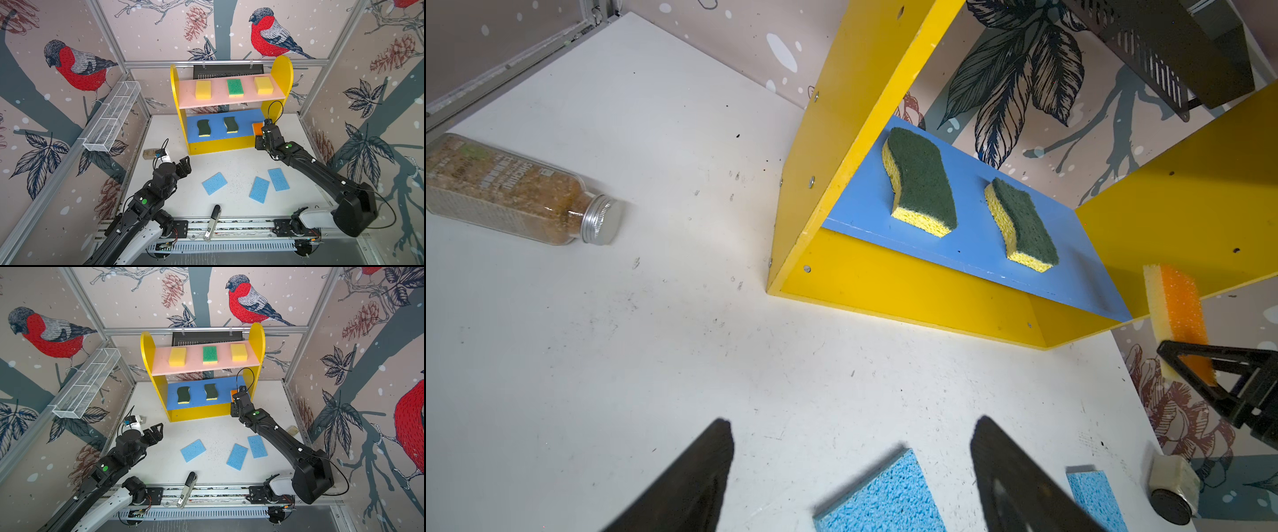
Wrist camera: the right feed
### Fingertips to the brownish bottle @ (513, 189): how far?
31.1 cm

